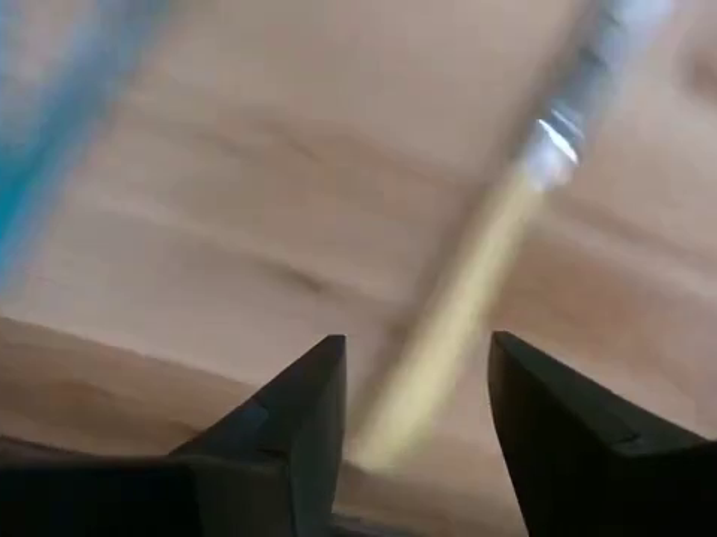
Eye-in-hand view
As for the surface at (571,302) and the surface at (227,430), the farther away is the surface at (571,302).
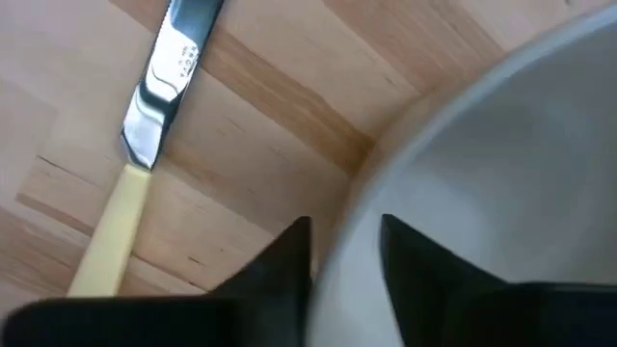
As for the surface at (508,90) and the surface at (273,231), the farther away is the surface at (273,231).
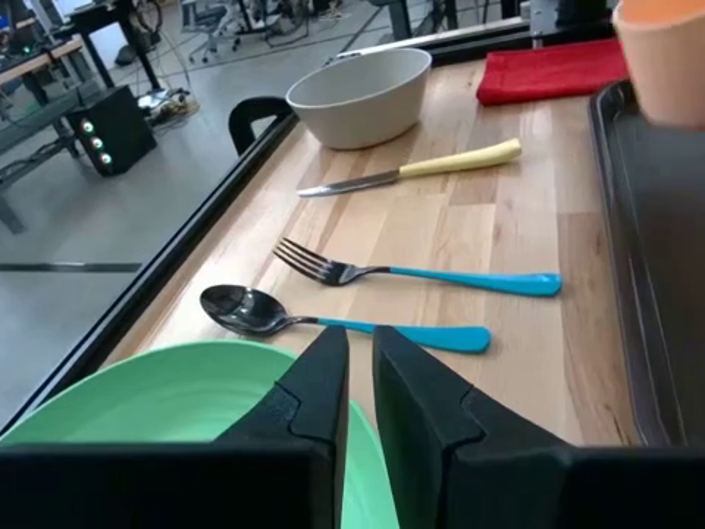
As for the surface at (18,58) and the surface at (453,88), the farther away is the surface at (18,58).
